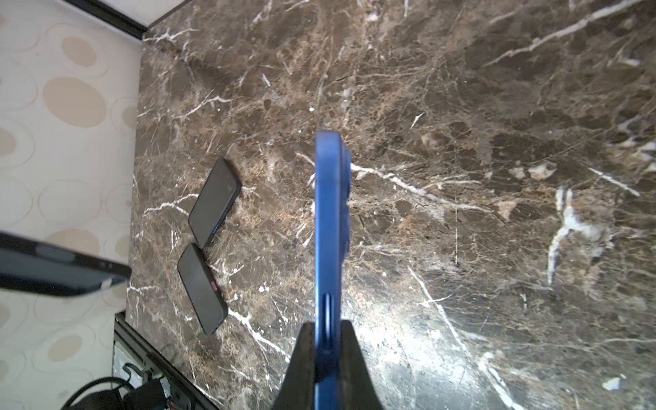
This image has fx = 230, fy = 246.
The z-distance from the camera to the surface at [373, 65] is 25.8cm.
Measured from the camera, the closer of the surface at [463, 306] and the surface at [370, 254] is the surface at [463, 306].
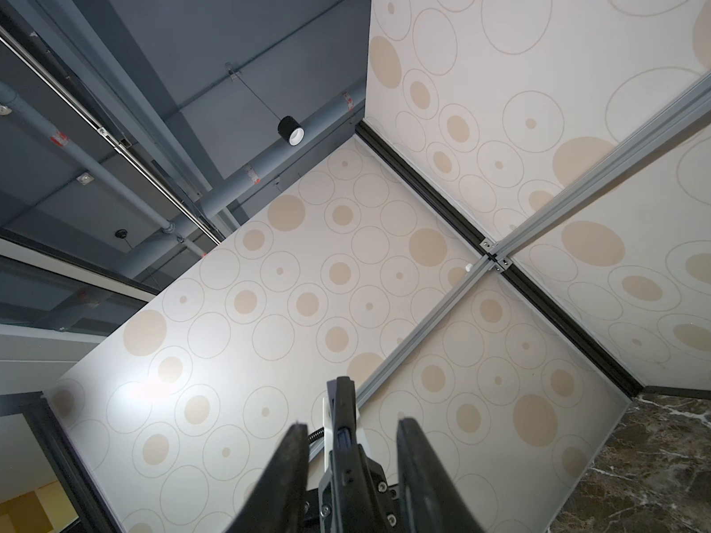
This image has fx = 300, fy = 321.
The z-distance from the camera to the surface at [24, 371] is 212.0cm.
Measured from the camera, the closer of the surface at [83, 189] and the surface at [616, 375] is the surface at [616, 375].
